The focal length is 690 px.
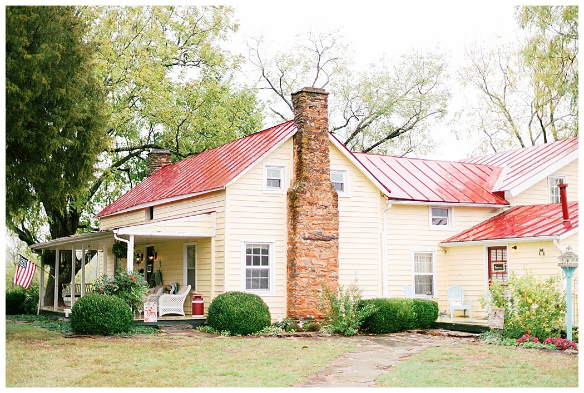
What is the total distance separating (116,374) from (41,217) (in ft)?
64.2

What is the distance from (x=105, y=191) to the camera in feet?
94.0

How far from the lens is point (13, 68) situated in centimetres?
1476

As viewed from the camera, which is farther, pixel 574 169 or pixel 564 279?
pixel 574 169

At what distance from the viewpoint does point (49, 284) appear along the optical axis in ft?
88.8

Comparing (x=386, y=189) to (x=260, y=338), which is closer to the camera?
(x=260, y=338)

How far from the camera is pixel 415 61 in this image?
35.6m

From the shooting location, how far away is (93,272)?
218 ft

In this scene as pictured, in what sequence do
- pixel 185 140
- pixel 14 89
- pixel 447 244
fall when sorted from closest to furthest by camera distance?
pixel 14 89
pixel 447 244
pixel 185 140

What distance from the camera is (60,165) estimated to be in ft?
52.7

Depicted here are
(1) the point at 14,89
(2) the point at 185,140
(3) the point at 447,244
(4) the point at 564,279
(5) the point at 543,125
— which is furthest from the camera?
(5) the point at 543,125

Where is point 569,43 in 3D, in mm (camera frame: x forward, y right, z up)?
(27000, 10813, 5975)

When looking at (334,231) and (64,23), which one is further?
(334,231)

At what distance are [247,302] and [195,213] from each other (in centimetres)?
396

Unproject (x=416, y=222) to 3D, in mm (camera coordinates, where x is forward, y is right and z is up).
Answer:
(21734, 3912, -819)

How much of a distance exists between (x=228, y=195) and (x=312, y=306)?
3.73 m

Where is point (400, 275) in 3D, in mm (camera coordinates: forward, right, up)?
(21203, 3323, -2414)

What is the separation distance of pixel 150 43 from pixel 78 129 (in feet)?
42.9

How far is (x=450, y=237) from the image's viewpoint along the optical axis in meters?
22.1

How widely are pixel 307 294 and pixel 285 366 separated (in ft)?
19.8

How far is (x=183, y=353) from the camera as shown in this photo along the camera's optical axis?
13.6 metres

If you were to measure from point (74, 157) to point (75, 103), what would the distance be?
1254 millimetres

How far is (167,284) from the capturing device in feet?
69.9
